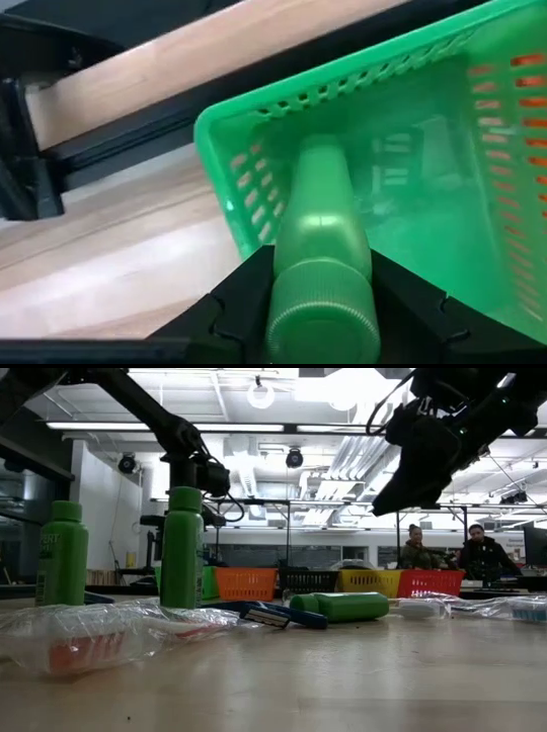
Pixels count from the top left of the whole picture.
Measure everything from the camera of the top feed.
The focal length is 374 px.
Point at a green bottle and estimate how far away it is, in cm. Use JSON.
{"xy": [317, 244], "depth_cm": 8.5}
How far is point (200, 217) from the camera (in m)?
0.181
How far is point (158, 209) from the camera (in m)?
0.181
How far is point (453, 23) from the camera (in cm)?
10.3
